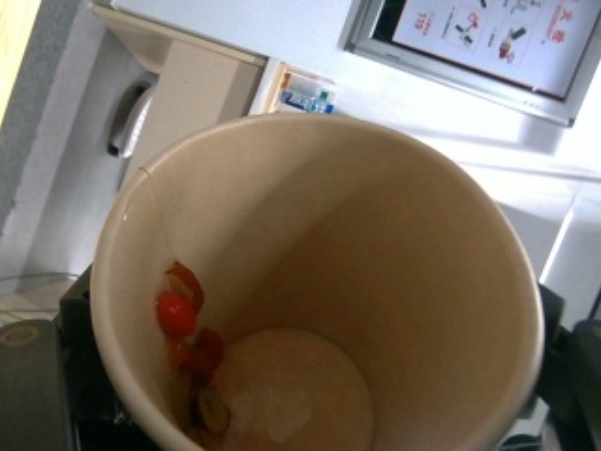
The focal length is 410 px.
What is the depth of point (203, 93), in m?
1.465
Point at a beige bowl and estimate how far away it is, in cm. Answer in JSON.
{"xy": [344, 241], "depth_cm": 12.6}
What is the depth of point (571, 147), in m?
1.358
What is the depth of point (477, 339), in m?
0.080
